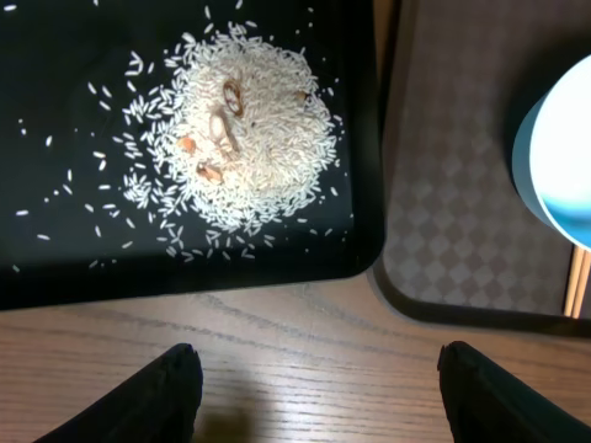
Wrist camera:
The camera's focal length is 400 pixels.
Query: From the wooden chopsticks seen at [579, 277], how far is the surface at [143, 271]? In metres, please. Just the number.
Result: 0.298
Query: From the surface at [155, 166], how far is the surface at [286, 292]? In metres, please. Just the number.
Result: 0.114
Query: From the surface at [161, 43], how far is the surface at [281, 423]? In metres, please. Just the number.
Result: 0.258
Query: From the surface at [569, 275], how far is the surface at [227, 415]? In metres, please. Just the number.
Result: 0.258
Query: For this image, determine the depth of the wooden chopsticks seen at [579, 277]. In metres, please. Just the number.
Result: 0.272
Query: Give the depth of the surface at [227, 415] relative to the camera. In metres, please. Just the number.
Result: 0.271
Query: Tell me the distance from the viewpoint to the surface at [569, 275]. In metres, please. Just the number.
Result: 0.272
